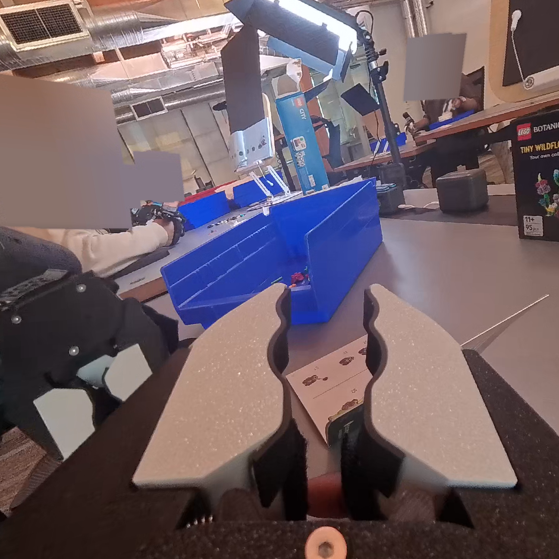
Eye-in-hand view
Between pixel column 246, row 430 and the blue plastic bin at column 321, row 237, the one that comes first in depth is pixel column 246, row 430.
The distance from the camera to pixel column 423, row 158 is 244.9 centimetres.
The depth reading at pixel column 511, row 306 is 27.7 centimetres.
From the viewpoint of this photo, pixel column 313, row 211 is 63.2 centimetres away.
